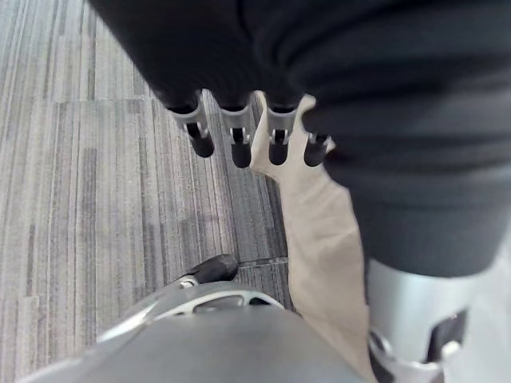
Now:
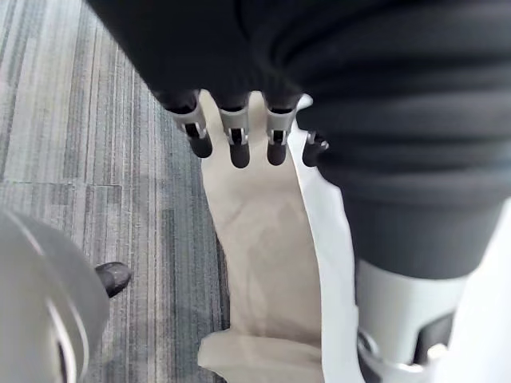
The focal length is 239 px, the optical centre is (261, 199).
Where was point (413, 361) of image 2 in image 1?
on the gripper
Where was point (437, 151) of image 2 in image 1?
on the gripper
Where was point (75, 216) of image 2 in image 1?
[146, 114]
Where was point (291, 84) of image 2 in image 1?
on the gripper
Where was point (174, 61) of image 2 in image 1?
on the gripper
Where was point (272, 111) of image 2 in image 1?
on the gripper
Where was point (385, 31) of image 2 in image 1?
on the gripper
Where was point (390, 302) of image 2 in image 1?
on the gripper
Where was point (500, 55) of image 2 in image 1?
on the gripper
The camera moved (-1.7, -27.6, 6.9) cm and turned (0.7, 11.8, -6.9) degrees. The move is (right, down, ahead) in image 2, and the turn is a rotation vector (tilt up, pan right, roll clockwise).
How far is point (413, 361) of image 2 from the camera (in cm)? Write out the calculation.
In image 1: it moves with the camera, so can't triangulate
Estimated depth ≈ 6.5 cm
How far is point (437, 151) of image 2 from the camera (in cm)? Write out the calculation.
In image 1: it moves with the camera, so can't triangulate
Estimated depth ≈ 4.6 cm
